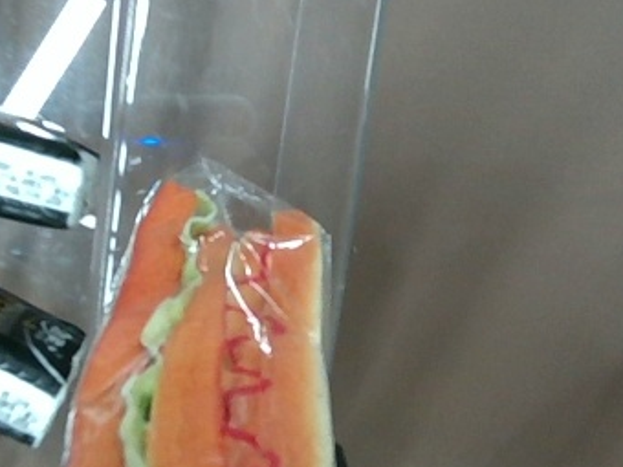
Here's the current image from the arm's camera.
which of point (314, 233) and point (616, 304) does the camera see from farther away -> point (616, 304)
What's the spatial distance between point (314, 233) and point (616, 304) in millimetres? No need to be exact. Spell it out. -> two hundred ninety-one millimetres
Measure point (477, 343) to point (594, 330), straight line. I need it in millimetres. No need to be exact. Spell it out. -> sixty-nine millimetres
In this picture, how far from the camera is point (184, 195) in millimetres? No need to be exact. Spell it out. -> one hundred eighty-two millimetres
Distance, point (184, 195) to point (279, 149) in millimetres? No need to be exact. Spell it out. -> one hundred eighty-six millimetres
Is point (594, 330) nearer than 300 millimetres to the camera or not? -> nope
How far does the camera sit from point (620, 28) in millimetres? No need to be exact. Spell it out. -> three hundred eighty-five millimetres
